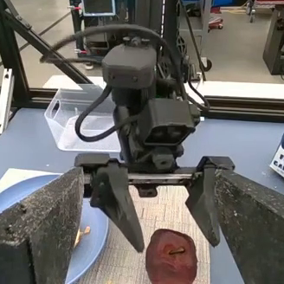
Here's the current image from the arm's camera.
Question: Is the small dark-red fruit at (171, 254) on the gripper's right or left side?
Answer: right

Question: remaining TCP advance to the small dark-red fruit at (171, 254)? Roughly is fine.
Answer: ~5 in

